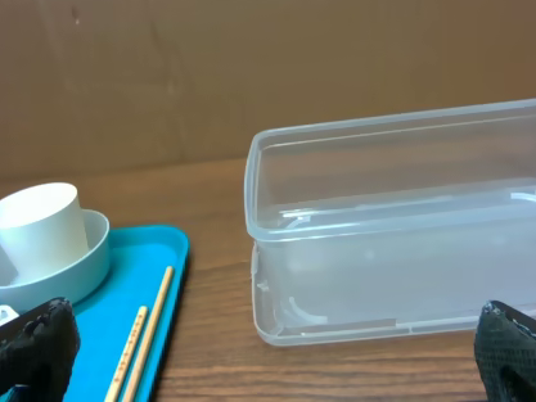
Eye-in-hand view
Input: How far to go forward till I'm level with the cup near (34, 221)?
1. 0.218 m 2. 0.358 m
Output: 1
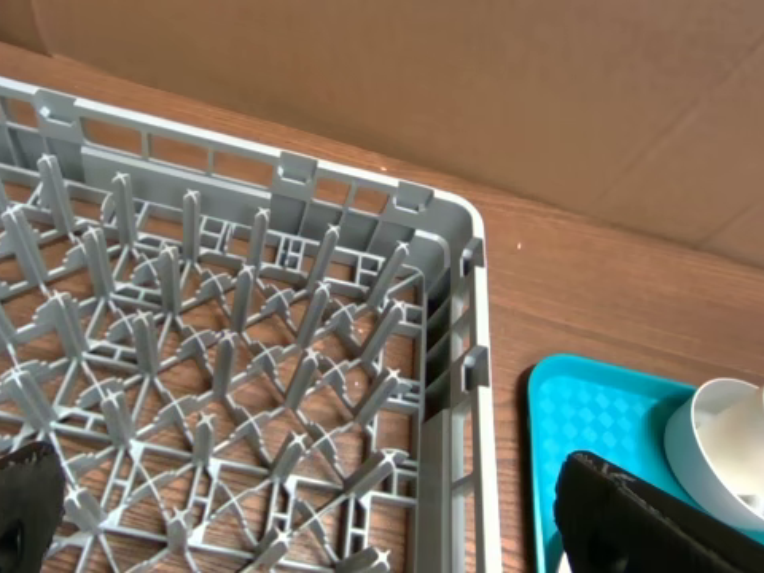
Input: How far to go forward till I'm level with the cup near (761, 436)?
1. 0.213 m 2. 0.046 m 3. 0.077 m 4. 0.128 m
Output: 1
